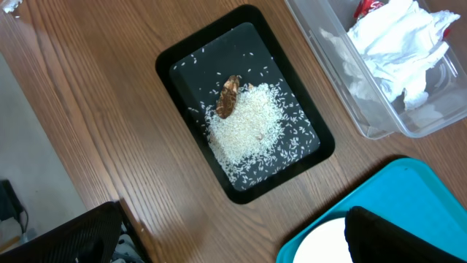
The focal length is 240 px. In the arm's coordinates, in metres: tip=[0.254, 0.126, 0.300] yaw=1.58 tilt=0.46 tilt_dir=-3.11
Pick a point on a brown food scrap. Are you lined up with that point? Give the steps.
Brown food scrap: pixel (228, 99)
Where the gripper would land: (235, 153)
Error right in the picture ~ -0.013 m
Error up in the picture ~ 0.088 m
Picture right, in the arm's axes = (cos(yaw), sin(yaw)) = (cos(1.58), sin(1.58)) = (-0.009, 1.000)
Picture up, in the arm's axes = (-sin(yaw), cos(yaw)) = (-1.000, -0.009)
Move = error right * picture right + error up * picture up = -0.013 * (-0.009, 1.000) + 0.088 * (-1.000, -0.009) = (-0.088, -0.014) m
New position = tip + move = (0.254, 0.126) + (-0.088, -0.014) = (0.166, 0.112) m
Distance to move = sqrt((-0.088)**2 + (-0.014)**2) = 0.089 m
Lined up (within 0.02 m)? 0.089 >= 0.02, so no
